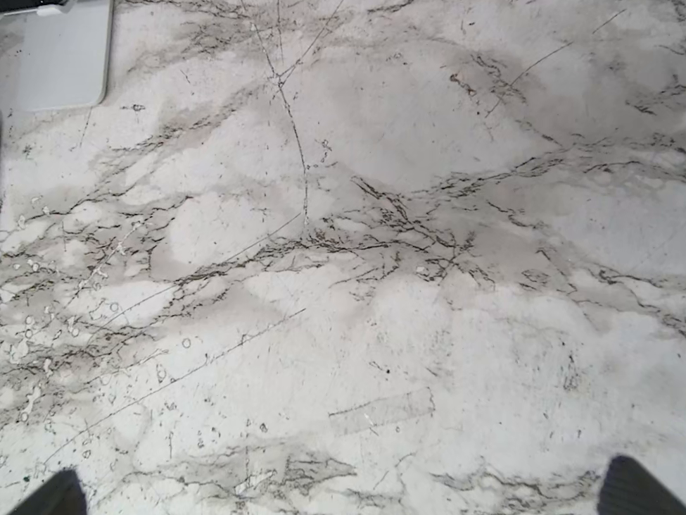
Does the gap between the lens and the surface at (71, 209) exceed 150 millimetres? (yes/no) Yes
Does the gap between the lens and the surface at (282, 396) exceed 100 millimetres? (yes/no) Yes
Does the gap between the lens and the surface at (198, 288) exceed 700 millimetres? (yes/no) No
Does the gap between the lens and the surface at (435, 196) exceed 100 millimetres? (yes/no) Yes
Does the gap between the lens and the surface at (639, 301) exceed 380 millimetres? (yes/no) No
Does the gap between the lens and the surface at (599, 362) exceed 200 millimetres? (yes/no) Yes
